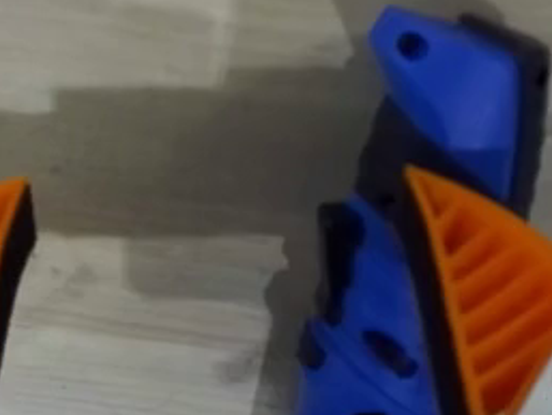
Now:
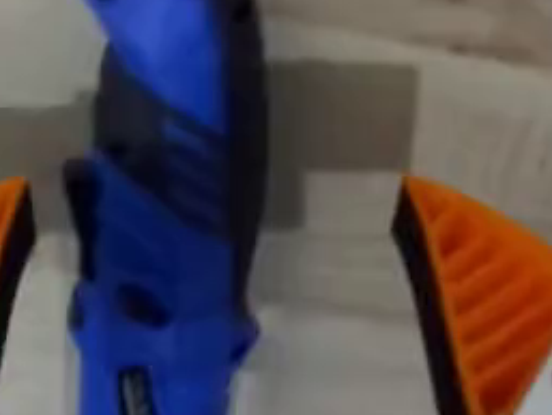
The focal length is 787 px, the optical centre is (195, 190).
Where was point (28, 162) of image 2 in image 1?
[261, 260]
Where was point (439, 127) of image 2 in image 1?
out of view
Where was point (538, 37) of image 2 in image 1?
out of view
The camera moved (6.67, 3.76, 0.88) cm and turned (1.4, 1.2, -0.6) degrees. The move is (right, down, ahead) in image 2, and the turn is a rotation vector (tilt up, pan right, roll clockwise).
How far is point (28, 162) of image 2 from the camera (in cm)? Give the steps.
In image 1: (261, 260)
Lens distortion: small
With the camera's turn undone = (261, 260) rotated by (-1.4, -1.2, 0.6) degrees = (244, 280)
Disparity in x = 244 - 28 = 216 px
Pixels from centre = 244 - 195 = 49 px
Depth = (focal length * move right - pixels from centre * move ahead) / disparity = (787 * 6.67 - 49 * 0.88) / 216 = (5249.29 - 43.12) / 216 = 5206.17 / 216 = 24.1 cm
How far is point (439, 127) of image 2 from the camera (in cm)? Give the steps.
In image 1: out of view, so can't triangulate
Depth ≈ 23.7 cm
